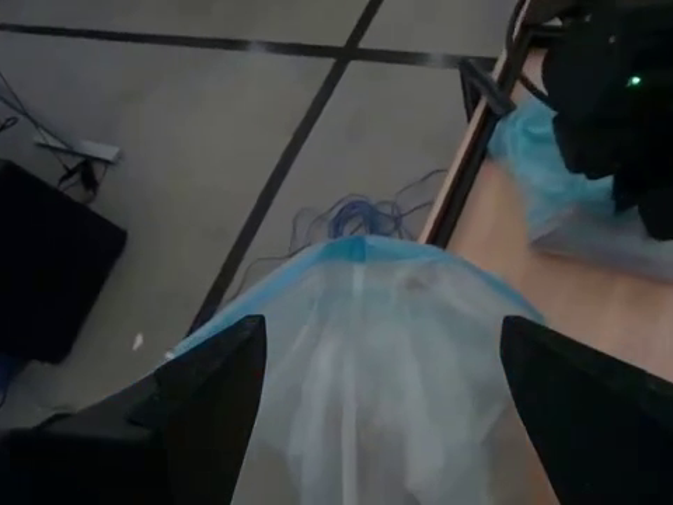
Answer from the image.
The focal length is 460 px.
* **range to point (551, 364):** 0.08 meters
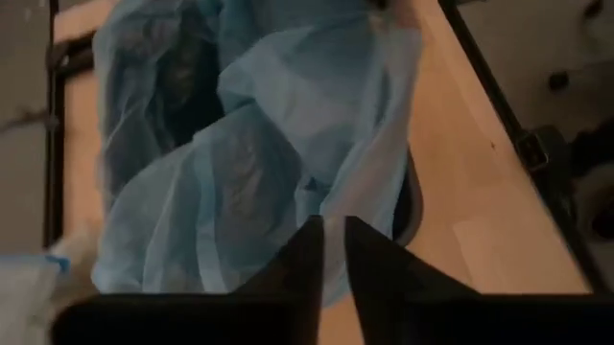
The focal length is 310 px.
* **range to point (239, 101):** 0.20 meters
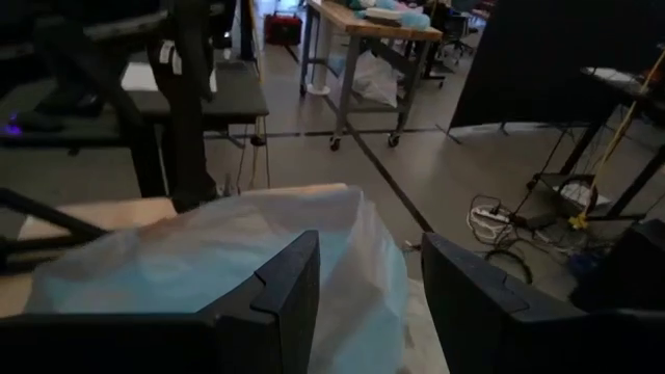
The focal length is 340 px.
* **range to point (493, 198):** 2.52 meters
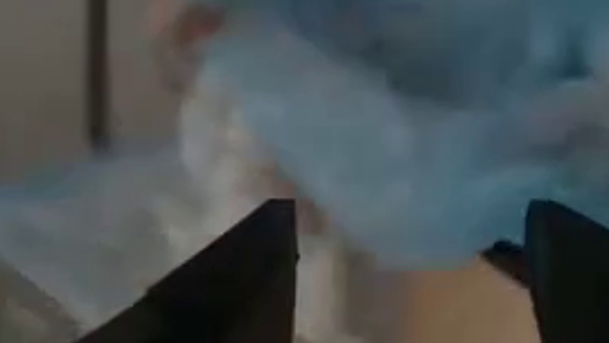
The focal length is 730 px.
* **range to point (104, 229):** 0.51 meters
